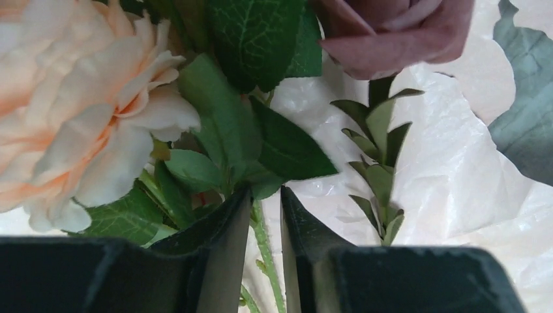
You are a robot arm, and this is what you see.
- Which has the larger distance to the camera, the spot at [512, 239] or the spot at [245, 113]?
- the spot at [512, 239]
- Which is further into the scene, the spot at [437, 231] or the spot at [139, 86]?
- the spot at [437, 231]
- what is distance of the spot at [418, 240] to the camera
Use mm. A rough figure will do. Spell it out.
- one hundred seventy-two millimetres
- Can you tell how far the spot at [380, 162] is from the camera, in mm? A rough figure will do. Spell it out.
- one hundred thirty-one millimetres
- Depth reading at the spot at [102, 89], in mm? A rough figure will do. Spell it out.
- seventy-eight millimetres
